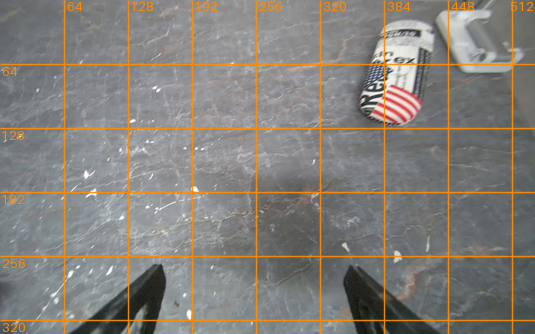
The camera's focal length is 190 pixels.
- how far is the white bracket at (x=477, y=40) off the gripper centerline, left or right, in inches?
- Estimate: 11.5 in right.
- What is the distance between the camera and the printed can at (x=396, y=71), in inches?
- 8.6 in.
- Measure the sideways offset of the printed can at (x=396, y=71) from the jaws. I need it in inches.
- Something like 6.3 in right.
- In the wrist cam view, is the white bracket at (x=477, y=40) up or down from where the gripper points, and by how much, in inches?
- Go 4.6 in up.
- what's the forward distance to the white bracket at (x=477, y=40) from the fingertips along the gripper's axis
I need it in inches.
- Around 9.3 in to go.
